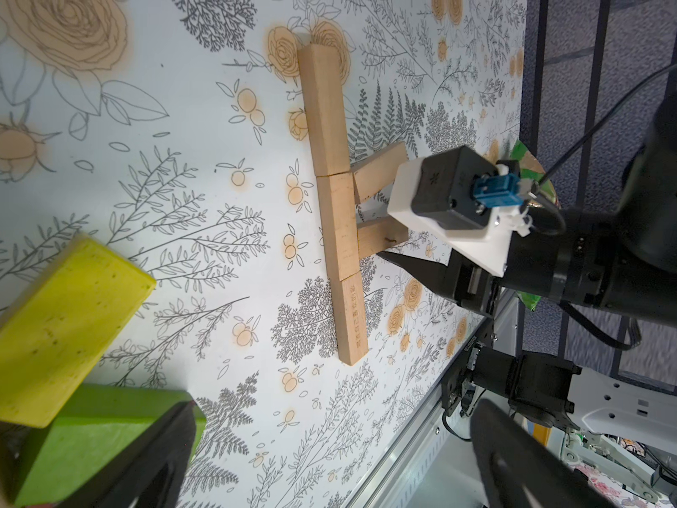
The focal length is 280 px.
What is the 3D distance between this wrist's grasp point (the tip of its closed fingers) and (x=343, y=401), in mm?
187

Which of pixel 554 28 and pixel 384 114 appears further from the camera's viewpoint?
pixel 554 28

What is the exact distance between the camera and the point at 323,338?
236mm

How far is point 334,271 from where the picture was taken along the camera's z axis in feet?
0.733

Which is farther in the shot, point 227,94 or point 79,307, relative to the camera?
point 227,94

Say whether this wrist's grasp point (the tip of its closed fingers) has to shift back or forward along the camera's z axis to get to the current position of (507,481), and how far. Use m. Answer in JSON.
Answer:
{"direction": "back", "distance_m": 0.017}

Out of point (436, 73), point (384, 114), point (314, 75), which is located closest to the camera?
point (314, 75)

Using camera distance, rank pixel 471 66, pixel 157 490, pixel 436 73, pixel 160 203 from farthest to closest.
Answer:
pixel 471 66
pixel 436 73
pixel 160 203
pixel 157 490

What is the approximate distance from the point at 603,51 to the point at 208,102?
67.6 cm

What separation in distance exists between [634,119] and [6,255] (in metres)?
0.774

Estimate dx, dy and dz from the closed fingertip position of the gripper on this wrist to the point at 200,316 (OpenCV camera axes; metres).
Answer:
(-0.075, -0.016, 0.064)

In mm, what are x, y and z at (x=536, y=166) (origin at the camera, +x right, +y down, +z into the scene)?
(310, -130, 460)

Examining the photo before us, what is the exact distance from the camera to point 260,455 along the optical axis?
204 mm

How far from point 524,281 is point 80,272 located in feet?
0.787

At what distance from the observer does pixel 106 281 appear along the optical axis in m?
0.104

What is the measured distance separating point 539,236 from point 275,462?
24.2cm

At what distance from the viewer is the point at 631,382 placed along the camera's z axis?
24.36 inches

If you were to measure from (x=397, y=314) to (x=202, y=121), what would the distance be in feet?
0.826

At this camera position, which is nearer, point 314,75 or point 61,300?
point 61,300

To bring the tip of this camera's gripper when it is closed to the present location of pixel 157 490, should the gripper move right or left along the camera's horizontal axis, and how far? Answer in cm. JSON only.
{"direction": "left", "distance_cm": 4.9}

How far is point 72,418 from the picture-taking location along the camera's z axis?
0.102 m

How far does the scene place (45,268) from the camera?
10.8 cm

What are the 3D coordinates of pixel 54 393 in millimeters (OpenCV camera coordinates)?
(-100, 46, 97)

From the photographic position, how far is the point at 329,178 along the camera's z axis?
19.9 cm

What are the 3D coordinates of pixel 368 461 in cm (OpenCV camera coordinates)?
(3.2, 21.1, 31.3)

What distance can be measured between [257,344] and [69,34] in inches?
6.66

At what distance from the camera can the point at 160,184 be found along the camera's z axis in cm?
13.7
